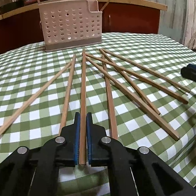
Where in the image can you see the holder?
[71, 24]

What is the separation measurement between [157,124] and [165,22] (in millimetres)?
1701

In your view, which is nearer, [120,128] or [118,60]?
[120,128]

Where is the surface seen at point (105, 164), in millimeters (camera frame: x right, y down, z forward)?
(5, 40, 66)

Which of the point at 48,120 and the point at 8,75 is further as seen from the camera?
the point at 8,75

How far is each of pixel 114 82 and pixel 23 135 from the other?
15.6 centimetres

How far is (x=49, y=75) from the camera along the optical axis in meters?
0.220

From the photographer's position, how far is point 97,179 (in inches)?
3.75

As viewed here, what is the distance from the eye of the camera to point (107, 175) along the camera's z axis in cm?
9.8

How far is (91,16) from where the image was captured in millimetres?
288

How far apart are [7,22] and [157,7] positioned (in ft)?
3.336

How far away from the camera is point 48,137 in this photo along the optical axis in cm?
12.6

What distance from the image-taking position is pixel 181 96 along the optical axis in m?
0.173

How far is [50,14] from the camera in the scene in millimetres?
242

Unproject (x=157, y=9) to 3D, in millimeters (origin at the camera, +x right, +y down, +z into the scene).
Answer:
(392, -524, 538)

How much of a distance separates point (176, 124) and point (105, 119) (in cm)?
10.0

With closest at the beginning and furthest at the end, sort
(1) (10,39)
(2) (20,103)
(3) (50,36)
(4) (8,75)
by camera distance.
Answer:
(2) (20,103)
(4) (8,75)
(3) (50,36)
(1) (10,39)

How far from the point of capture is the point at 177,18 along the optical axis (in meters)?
1.140
